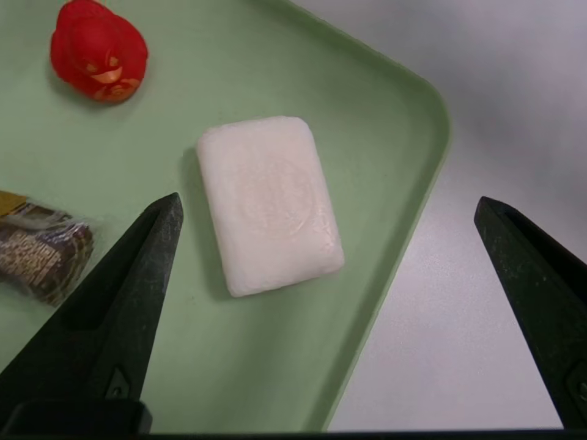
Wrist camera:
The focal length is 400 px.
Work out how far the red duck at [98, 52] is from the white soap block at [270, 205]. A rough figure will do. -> 0.10 meters
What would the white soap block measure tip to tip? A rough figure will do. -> 0.08 meters
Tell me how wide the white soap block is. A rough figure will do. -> 0.06 meters
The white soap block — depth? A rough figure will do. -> 0.19 meters
